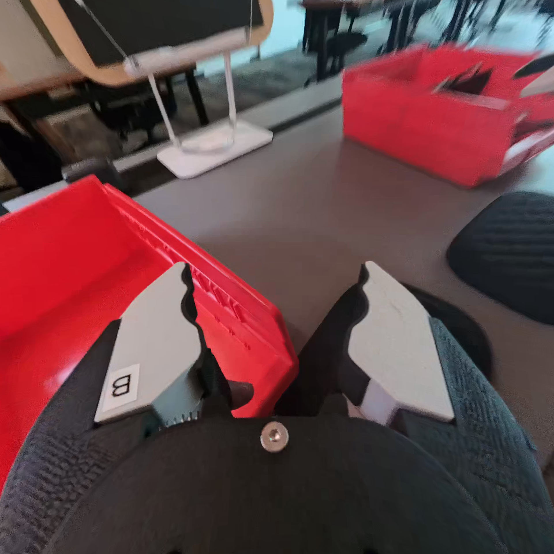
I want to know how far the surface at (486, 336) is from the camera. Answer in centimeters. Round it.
19 centimetres
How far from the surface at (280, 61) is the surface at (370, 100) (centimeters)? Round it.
481 centimetres
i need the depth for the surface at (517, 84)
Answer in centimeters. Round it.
36 centimetres
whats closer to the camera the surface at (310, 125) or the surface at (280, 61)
The surface at (310, 125)
